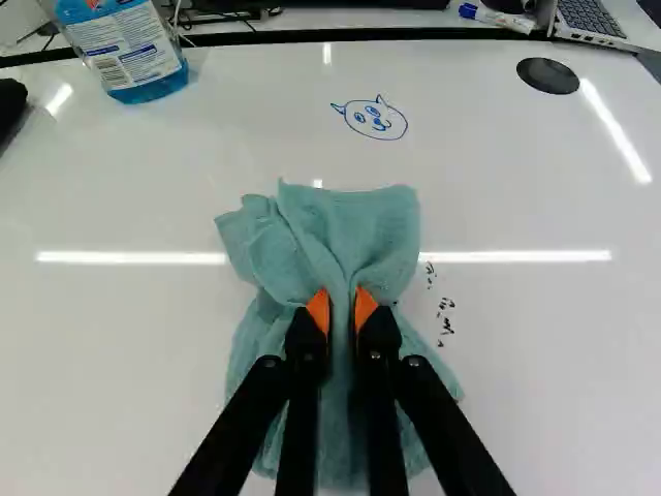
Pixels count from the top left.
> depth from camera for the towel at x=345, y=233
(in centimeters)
18.6 centimetres
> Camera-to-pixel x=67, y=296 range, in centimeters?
22.0 centimetres
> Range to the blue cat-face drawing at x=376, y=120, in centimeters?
31.3 centimetres
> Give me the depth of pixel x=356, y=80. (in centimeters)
34.6 centimetres
